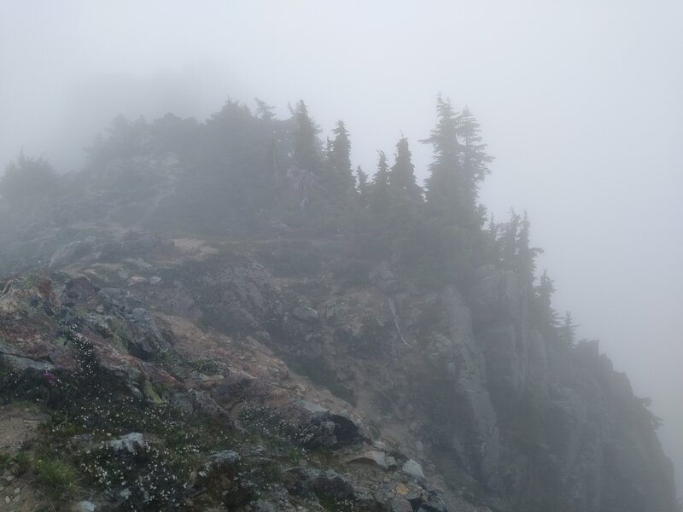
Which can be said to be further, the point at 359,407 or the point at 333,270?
the point at 333,270

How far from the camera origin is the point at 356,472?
16.8m

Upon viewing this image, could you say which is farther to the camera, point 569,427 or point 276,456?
point 569,427

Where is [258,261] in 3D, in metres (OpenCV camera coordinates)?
(-7.38, 0.49, 38.00)

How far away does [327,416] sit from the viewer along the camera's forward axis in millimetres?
19516

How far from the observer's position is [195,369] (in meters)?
21.1

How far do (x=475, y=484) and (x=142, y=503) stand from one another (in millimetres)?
26649

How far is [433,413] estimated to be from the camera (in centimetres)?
3222

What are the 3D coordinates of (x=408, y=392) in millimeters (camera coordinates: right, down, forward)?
(5104, 10370, 32656)

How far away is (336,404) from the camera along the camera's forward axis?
28047 mm

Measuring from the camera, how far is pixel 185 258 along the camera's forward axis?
36.5m

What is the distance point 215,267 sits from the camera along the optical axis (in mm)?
35312

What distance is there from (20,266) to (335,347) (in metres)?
28.0

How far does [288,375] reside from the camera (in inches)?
1088

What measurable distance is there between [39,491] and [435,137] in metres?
46.9

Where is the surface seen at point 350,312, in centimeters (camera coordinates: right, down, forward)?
(74, 470, 3547)

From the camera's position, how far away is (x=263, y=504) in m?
12.2

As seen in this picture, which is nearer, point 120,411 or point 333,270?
point 120,411

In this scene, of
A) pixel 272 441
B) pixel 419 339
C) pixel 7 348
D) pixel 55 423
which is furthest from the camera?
pixel 419 339

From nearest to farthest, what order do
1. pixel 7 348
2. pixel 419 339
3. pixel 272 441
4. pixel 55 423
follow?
pixel 55 423 → pixel 7 348 → pixel 272 441 → pixel 419 339

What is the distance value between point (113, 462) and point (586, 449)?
39.8 metres

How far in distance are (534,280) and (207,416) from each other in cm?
4499

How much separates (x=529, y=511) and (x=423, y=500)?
21.5m
